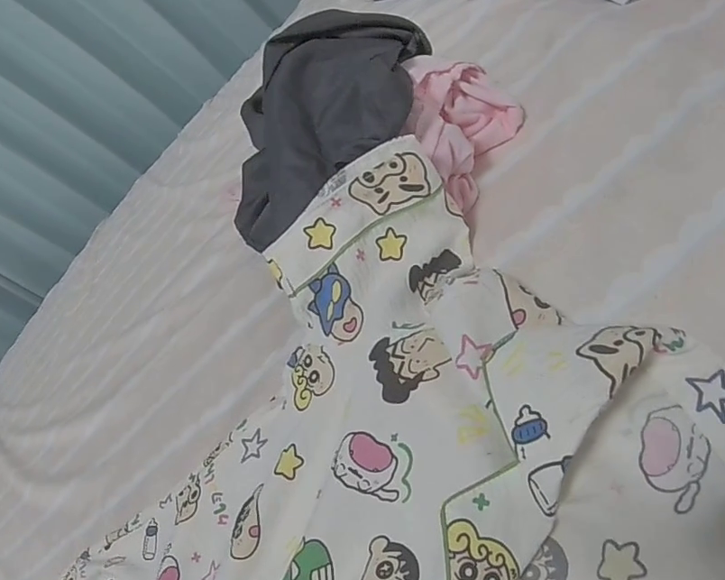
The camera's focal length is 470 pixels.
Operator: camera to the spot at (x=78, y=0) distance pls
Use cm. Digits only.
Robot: 109.2
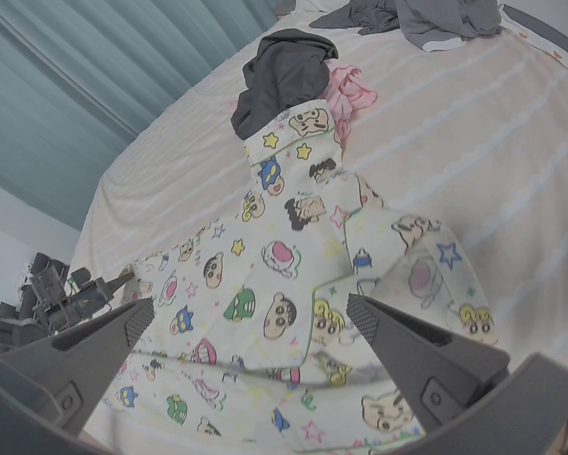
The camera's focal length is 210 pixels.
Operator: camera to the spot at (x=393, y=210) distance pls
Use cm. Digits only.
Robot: 21.8
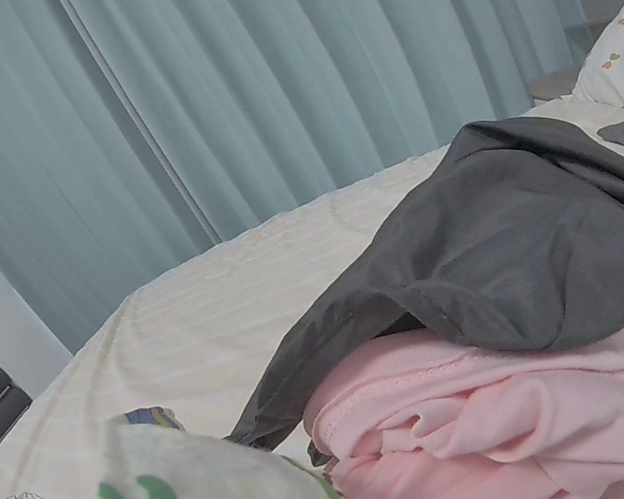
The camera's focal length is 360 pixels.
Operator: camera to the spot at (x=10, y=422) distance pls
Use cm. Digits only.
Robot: 169.8
